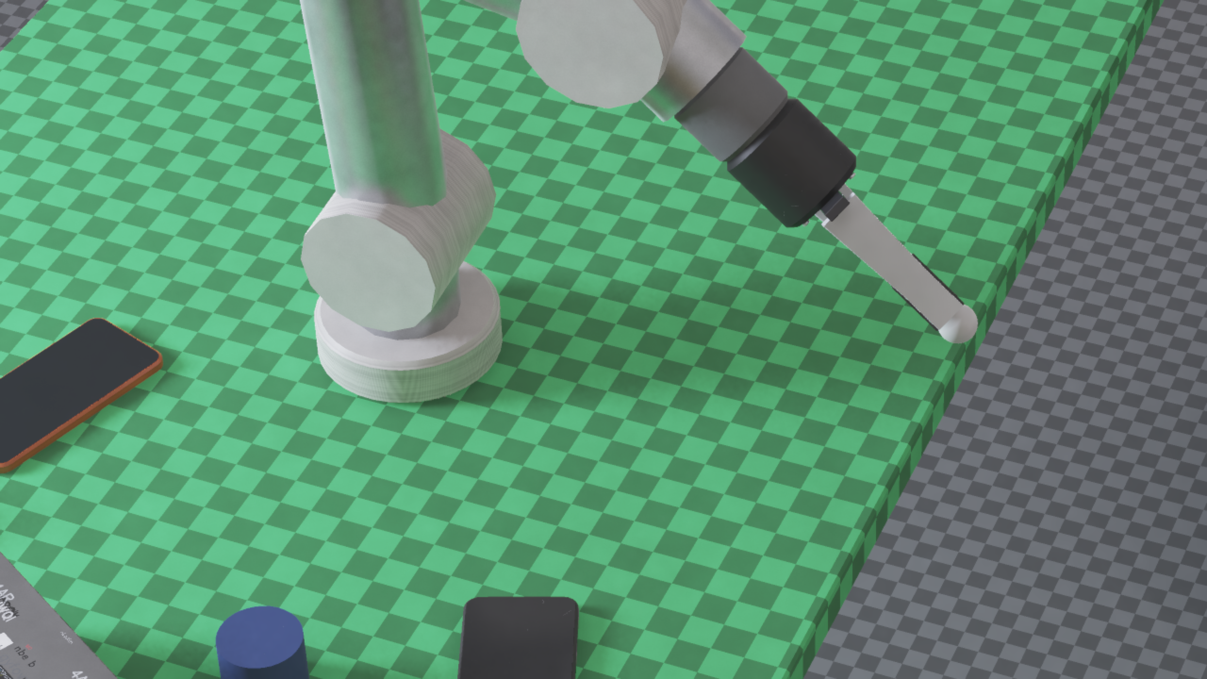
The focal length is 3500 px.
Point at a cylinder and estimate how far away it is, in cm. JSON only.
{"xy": [261, 645], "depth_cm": 201.1}
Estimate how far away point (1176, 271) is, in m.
3.667
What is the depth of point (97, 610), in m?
2.098
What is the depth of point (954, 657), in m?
3.247
